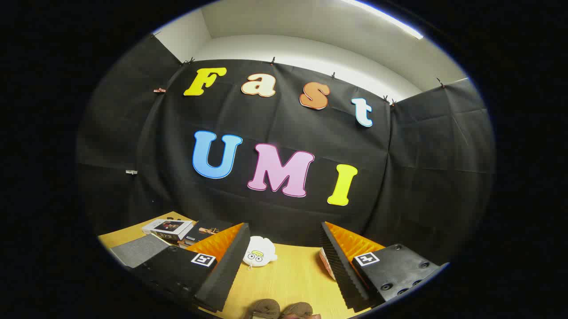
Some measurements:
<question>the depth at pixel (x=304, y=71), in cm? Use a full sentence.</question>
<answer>In camera coordinates, pixel (x=304, y=71) has a depth of 92.7 centimeters.</answer>
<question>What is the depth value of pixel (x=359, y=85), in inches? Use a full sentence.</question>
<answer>Seen from the camera, pixel (x=359, y=85) lies at a depth of 40.2 inches.</answer>
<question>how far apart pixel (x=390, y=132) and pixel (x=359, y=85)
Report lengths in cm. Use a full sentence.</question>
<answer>The segment joining pixel (x=390, y=132) and pixel (x=359, y=85) has a length of 56.8 centimeters.</answer>
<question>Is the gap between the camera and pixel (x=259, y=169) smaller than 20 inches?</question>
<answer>no</answer>
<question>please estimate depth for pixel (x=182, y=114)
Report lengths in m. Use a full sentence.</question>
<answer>Pixel (x=182, y=114) is at a depth of 0.796 meters.</answer>
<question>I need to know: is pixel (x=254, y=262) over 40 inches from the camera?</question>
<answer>no</answer>
